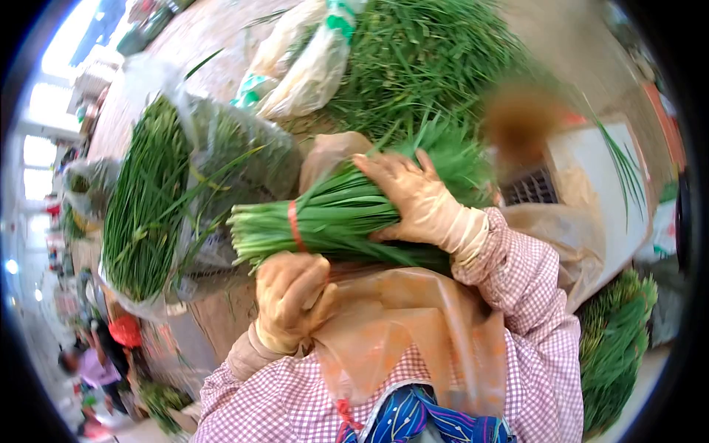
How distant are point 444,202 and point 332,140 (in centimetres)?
20.4

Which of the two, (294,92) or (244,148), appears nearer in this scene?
(244,148)

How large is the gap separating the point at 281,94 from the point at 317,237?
634mm

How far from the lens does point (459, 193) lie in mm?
310

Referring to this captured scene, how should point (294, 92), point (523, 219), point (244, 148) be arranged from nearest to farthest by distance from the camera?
point (523, 219) < point (244, 148) < point (294, 92)

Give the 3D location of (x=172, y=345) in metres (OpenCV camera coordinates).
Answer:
(-1.143, 0.791, 0.971)

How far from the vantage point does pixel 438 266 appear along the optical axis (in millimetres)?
298

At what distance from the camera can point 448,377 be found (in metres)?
0.16

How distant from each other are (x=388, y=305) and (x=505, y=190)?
56.5cm

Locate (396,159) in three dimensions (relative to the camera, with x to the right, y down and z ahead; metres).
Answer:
(0.064, -0.086, 0.288)

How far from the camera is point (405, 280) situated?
25.8 cm

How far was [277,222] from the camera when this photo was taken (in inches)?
11.13

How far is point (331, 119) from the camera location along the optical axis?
2.409 ft

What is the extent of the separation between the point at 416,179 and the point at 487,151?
512 mm

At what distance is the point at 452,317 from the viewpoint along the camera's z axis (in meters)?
0.19

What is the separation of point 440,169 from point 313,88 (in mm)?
578

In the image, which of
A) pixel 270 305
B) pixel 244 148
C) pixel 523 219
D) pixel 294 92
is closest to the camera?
pixel 270 305

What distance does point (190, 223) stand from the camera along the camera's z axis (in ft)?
1.20

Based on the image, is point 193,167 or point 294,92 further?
point 294,92

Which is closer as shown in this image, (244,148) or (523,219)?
(523,219)

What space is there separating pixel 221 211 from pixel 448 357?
47.0 cm

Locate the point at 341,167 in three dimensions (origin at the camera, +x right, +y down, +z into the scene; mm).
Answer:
(-9, -83, 326)

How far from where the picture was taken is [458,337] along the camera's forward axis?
171 mm
